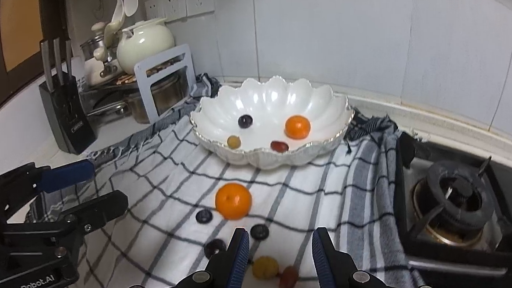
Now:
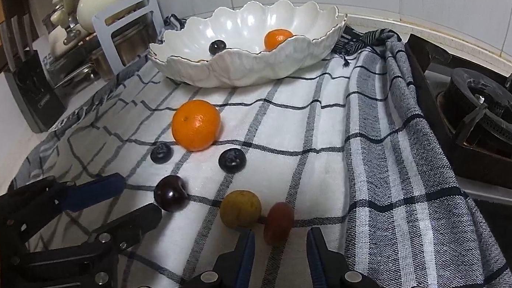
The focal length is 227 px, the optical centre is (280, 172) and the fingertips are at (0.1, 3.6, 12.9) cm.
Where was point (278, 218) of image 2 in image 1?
[288, 274]
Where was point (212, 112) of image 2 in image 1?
[247, 195]
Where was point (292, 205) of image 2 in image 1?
[298, 267]
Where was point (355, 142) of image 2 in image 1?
[344, 228]
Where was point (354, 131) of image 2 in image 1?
[344, 219]
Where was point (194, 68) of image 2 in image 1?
[232, 154]
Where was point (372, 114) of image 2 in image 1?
[360, 204]
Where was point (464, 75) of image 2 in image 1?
[439, 170]
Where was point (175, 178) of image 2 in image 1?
[220, 242]
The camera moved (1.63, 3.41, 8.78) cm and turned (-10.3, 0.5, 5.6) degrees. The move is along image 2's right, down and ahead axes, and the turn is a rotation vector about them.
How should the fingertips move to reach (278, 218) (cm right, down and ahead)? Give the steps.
In image 1: (288, 274)
Lens distortion: too large to triangulate
Depth ~ 13.8 cm
Right of the camera = (x - centre x) * depth / focal length = (278 - 280) * 13.8 / 227 = -0.1 cm
Down from the camera = (y - centre y) * depth / focal length = (218 - 172) * 13.8 / 227 = 2.8 cm
From the fingertips = (right, down, depth) - fingertips = (-0.1, 2.8, 13.8) - (0.1, 3.6, 12.9) = (-0.2, -0.8, 0.9) cm
Between the fingers? maybe
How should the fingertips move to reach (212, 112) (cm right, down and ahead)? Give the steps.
In image 1: (247, 195)
Lens distortion: too large to triangulate
Depth ~ 18.3 cm
Right of the camera ~ -5.8 cm
Down from the camera ~ -5.2 cm
From the fingertips = (right, down, depth) - fingertips = (-5.8, -5.2, 18.3) - (0.1, 3.6, 12.9) = (-5.9, -8.8, 5.4) cm
Between the fingers? no
